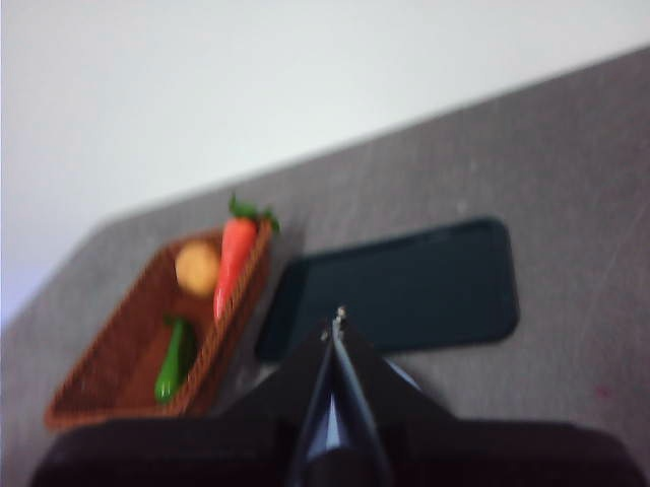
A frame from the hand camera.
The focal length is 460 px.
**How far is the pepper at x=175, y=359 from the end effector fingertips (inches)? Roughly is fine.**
About 16 inches

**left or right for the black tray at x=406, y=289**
Right

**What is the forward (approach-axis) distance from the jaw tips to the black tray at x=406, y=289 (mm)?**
About 310 millimetres

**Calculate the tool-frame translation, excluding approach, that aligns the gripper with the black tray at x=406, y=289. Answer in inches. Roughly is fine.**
Right 3 inches and down 6 inches

